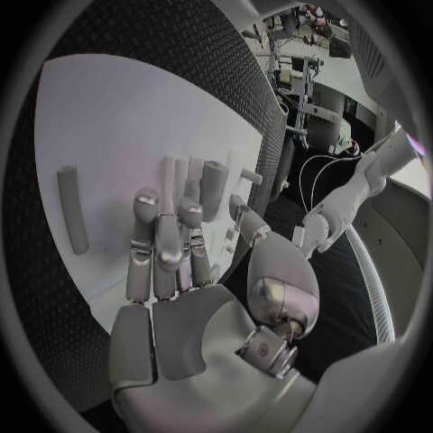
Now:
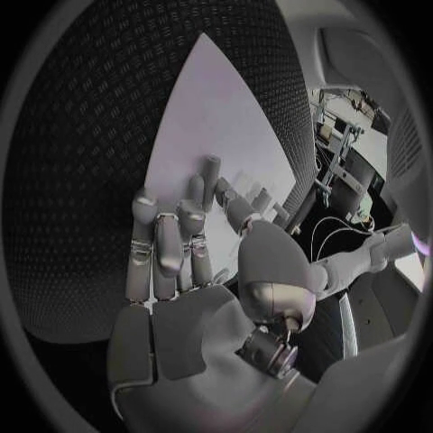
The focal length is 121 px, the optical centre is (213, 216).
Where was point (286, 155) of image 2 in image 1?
[234, 111]
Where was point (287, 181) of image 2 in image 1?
[250, 141]
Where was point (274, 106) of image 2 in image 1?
[185, 59]
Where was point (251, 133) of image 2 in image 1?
[158, 107]
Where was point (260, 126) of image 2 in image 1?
[170, 92]
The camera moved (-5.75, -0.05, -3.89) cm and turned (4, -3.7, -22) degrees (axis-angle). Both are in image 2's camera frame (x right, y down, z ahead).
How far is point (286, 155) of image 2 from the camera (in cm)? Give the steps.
In image 1: (234, 111)
Lens distortion: too large to triangulate
Depth by eye ≈ 21.2 cm
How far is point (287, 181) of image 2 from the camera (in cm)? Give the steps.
In image 1: (250, 141)
Lens distortion: too large to triangulate
Depth by eye ≈ 27.9 cm
